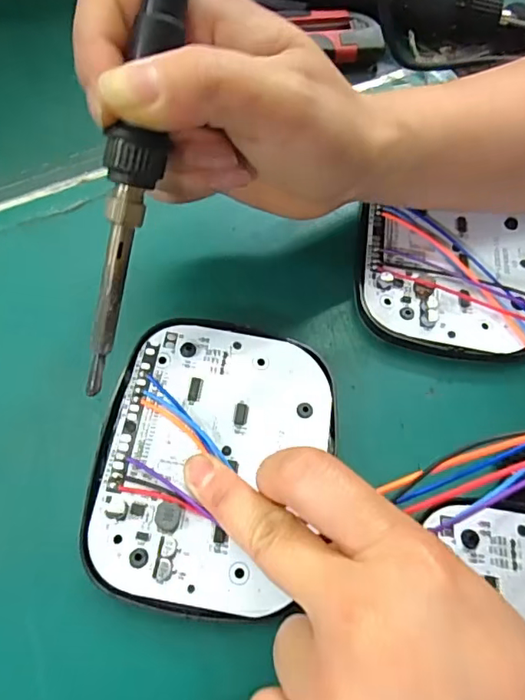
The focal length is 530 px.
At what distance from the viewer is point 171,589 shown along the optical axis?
191mm

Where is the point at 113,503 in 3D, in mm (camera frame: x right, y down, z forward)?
(-55, 55, 200)

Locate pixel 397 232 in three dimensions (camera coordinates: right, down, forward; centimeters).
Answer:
(6.7, -6.0, 26.4)

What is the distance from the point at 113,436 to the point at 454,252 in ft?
0.590

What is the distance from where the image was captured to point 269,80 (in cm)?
14.9

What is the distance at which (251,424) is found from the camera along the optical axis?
0.217 meters

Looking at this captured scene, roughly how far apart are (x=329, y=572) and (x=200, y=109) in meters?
0.135

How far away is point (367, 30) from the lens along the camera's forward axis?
315 millimetres

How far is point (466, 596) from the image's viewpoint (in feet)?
0.472

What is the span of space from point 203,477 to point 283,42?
0.495 ft

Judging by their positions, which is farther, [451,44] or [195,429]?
[451,44]

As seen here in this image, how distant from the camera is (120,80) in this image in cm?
14.0

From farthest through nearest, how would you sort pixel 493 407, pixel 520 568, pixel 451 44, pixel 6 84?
1. pixel 6 84
2. pixel 451 44
3. pixel 493 407
4. pixel 520 568

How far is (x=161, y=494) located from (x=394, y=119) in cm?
16.7

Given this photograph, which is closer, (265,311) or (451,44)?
(265,311)

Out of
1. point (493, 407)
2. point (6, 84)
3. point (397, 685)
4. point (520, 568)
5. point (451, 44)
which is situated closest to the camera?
point (397, 685)

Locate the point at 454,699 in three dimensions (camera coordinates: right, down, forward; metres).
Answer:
(0.042, 0.076, 0.127)

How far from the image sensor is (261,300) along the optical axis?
0.813 ft

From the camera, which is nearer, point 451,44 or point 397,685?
point 397,685

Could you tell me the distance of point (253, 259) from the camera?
0.258 metres

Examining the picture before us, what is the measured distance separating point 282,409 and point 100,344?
8.0 centimetres

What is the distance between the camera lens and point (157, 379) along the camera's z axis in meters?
0.220

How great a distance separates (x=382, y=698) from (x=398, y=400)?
0.125m
